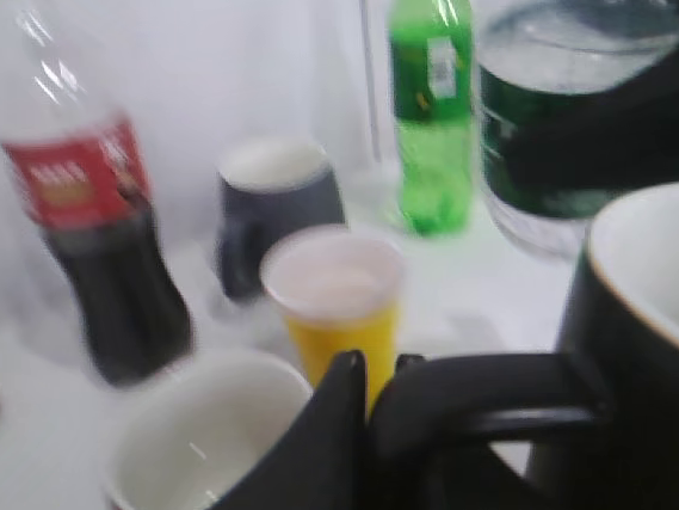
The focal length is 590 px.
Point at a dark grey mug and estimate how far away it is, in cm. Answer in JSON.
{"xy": [276, 204], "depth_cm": 37.4}
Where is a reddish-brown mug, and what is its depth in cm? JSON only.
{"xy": [197, 449], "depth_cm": 24.7}
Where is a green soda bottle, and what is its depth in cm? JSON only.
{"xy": [432, 104], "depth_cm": 40.6}
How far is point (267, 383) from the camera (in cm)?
24.2
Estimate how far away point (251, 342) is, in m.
0.38
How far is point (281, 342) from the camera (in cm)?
37.5
